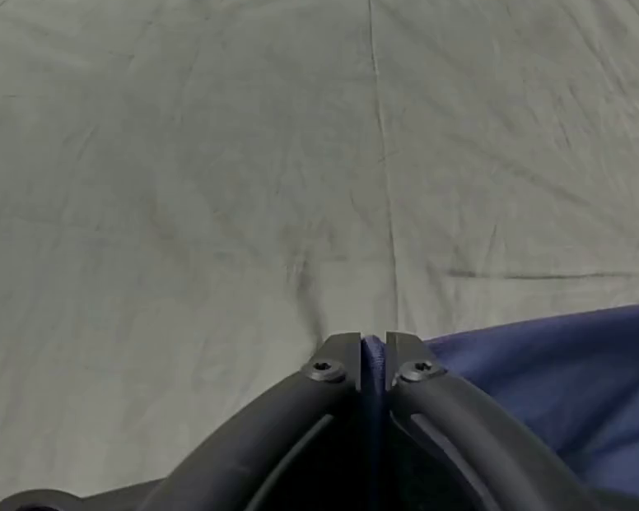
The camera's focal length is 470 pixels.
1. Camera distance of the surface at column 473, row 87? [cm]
Somewhere near 32.9 centimeters.
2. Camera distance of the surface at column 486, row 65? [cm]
Somewhere near 34.5 centimeters.
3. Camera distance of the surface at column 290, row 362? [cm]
Somewhere near 22.4 centimeters.
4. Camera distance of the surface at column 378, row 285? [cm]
Somewhere near 24.5 centimeters.
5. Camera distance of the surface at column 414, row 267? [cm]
Somewhere near 24.9 centimeters.
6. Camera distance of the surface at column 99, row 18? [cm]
Somewhere near 41.4 centimeters.
